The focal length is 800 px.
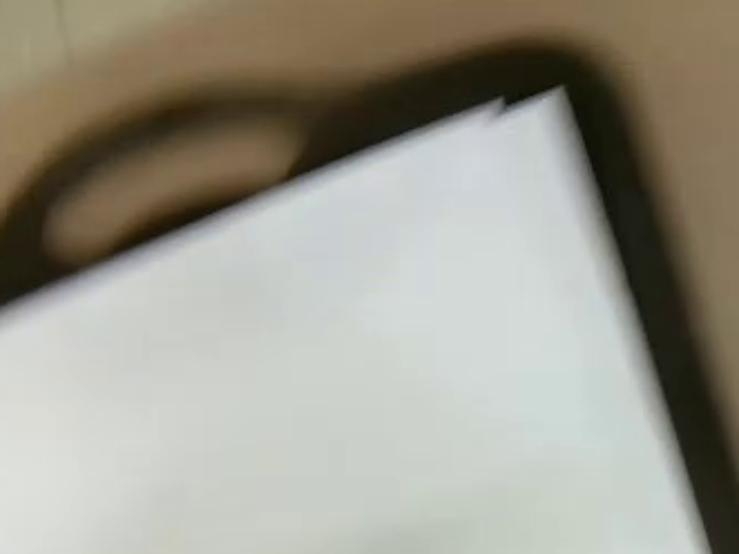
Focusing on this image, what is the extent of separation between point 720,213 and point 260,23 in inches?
6.78

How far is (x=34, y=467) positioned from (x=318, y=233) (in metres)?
0.12

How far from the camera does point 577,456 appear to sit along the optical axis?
0.25 metres

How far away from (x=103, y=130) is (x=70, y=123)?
0.01 meters

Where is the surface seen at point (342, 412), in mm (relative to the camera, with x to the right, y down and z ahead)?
(-9, 43, 254)

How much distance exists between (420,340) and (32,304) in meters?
0.13

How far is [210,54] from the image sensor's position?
0.866 ft

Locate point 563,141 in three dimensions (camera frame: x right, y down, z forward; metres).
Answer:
(0.063, -0.046, 0.260)

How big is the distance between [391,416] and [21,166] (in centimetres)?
15.2

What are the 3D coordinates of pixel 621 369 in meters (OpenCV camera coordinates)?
(0.083, 0.029, 0.254)

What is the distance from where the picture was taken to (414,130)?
26.1 cm

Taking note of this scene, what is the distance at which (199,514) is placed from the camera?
9.89 inches

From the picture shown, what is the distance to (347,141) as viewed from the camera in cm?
26.1

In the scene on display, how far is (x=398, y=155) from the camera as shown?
10.24 inches

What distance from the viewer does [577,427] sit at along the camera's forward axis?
253 mm

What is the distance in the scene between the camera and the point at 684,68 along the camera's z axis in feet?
0.89

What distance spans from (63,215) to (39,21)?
41.76 inches

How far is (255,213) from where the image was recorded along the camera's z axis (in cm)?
25.9
